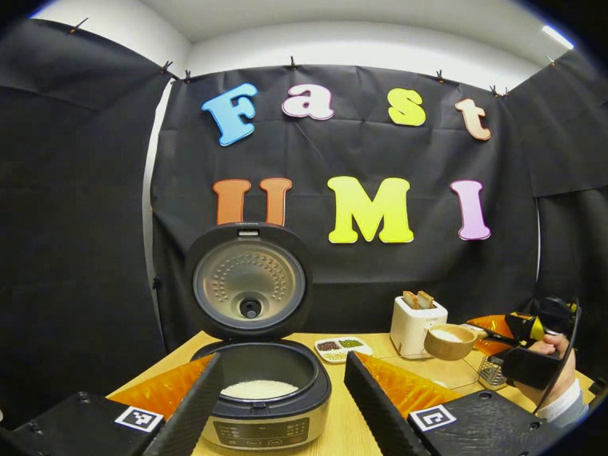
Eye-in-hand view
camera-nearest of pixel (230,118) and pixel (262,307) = pixel (262,307)
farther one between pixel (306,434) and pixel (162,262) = pixel (162,262)
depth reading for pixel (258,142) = 98.1 centimeters
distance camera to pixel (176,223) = 94.1 centimeters
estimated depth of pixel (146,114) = 85.9 centimeters
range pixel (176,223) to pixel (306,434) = 94.1 centimeters
